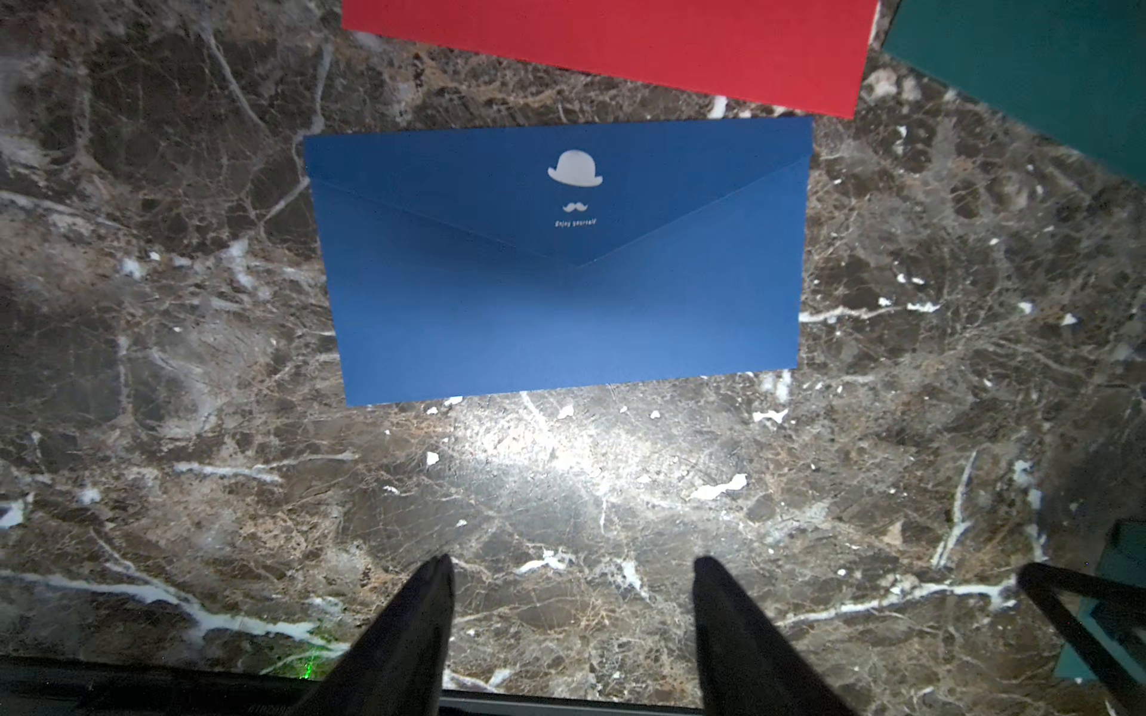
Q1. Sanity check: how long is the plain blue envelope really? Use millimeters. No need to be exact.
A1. Roughly 219 millimetres

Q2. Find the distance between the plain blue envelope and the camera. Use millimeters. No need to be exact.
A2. Roughly 177 millimetres

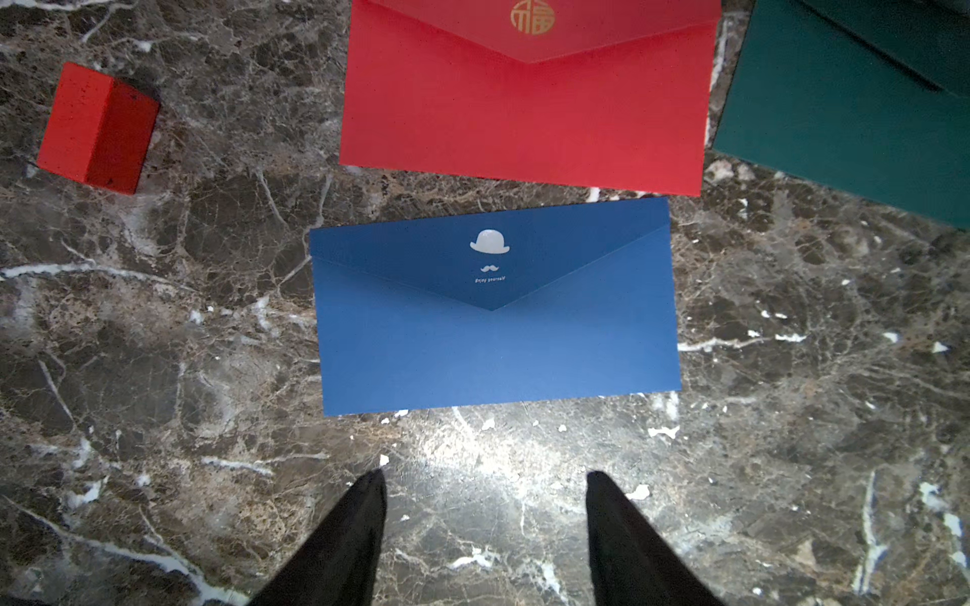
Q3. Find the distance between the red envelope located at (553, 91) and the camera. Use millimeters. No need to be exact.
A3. Roughly 207 millimetres

